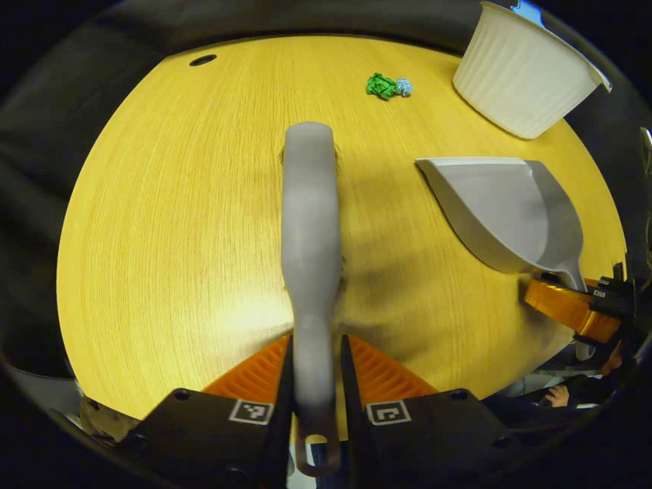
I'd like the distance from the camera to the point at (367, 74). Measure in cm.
25.4 cm.
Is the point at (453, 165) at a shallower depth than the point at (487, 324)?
No.
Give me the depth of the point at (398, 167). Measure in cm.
20.8 cm.
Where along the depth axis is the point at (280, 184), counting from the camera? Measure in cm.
19.3 cm.
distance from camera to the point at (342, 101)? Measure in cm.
22.9 cm.
